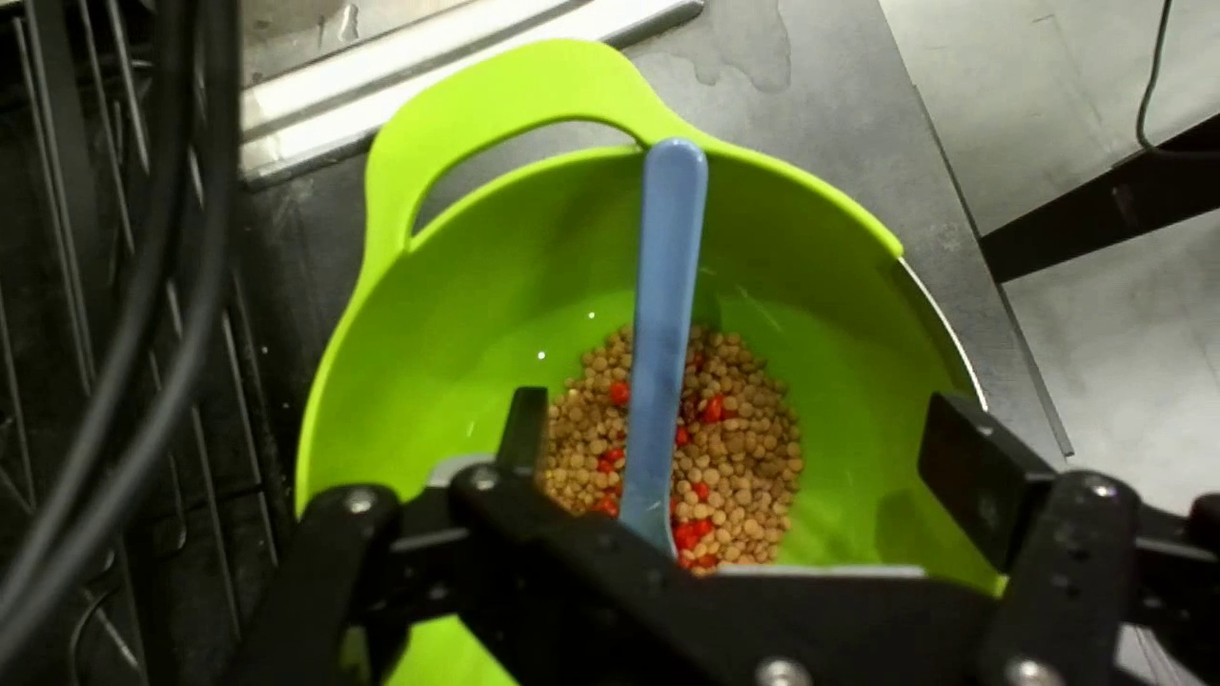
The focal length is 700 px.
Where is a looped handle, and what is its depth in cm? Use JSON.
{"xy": [516, 89], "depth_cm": 20.3}
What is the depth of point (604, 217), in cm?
22.6
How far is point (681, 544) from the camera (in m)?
0.247
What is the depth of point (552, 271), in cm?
24.5
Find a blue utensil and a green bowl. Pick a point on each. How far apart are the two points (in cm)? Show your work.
Blue utensil: at (667, 277), depth ≈ 20.1 cm
Green bowl: at (449, 324), depth ≈ 23.5 cm
Offset in the image plane ≈ 7.2 cm
Depth offset = 23.5 − 20.1 = 3.4 cm
Distance = √(offset in the image plane² + depth offset²) = √(7.2² + 3.4²) = 8.0 cm
